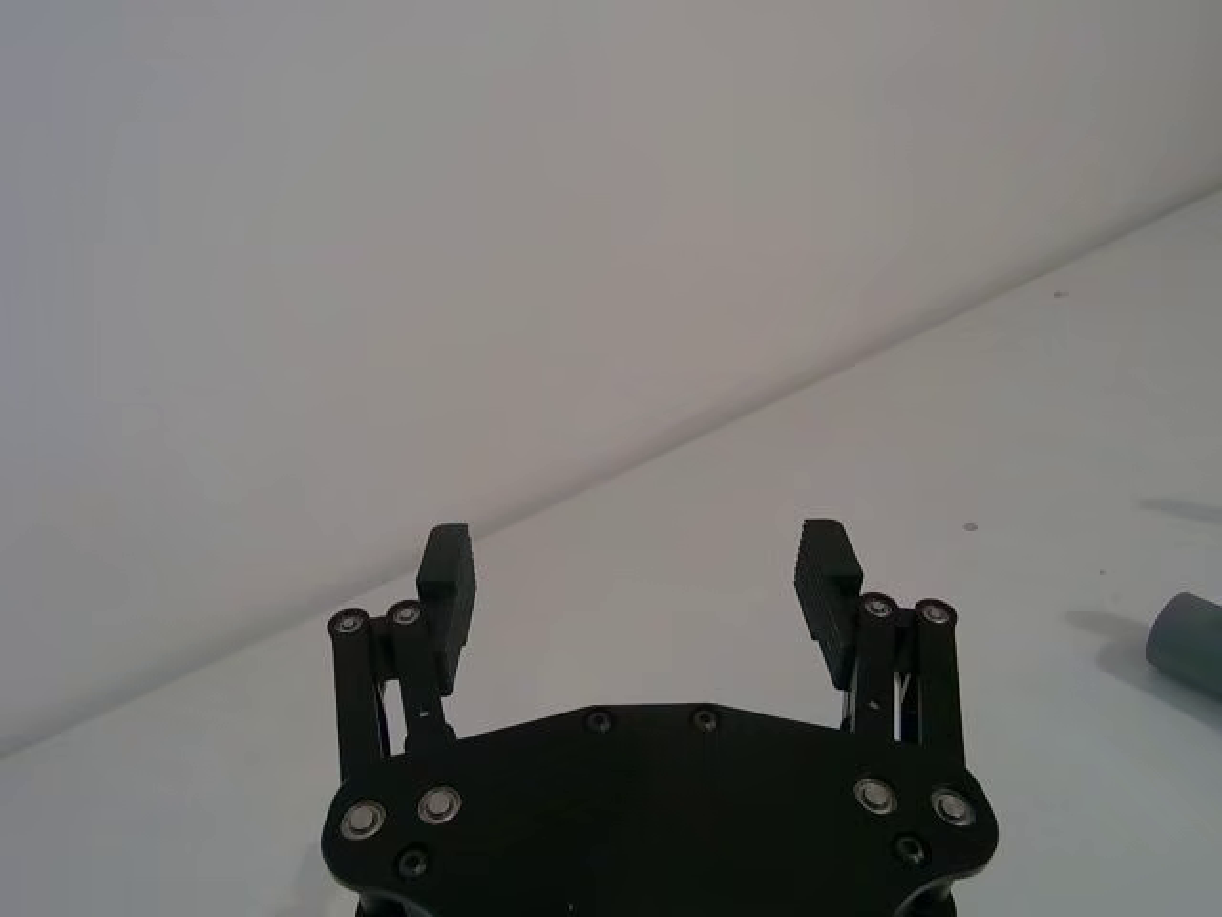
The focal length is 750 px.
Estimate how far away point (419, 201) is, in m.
0.328
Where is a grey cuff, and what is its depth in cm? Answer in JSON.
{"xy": [1188, 640], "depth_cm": 23.2}
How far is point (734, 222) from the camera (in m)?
0.430
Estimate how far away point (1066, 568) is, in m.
0.307
